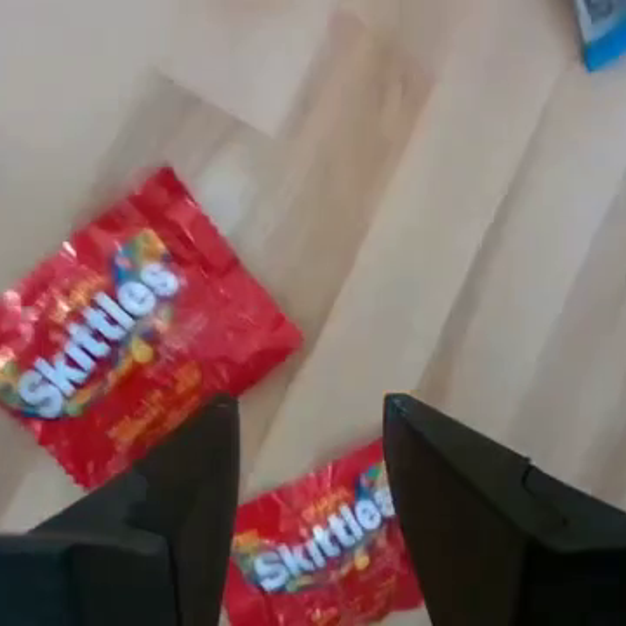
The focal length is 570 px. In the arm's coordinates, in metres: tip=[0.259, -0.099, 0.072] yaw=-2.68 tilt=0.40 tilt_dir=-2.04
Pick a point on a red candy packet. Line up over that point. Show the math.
Red candy packet: pixel (139, 327)
Going straight down, the gripper lands at: (224, 355)
Gap right in the image: about -0.026 m
Gap up in the image: about 0.009 m
Image right, in the arm's axes = (cos(yaw), sin(yaw)) = (cos(-2.68), sin(-2.68)) = (-0.895, -0.445)
Image up, in the arm's axes = (-sin(yaw), cos(yaw)) = (0.445, -0.895)
Move = gap right * image right + gap up * image up = -0.026 * (-0.895, -0.445) + 0.009 * (0.445, -0.895) = (0.027, 0.004) m
Target = tip + move = (0.259, -0.099) + (0.027, 0.004) = (0.286, -0.095) m
Length of the move = sqrt(0.027^2 + 0.004^2) = 0.027 m
Lined up before the move (within 0.02 m)? 0.027 >= 0.02, so no
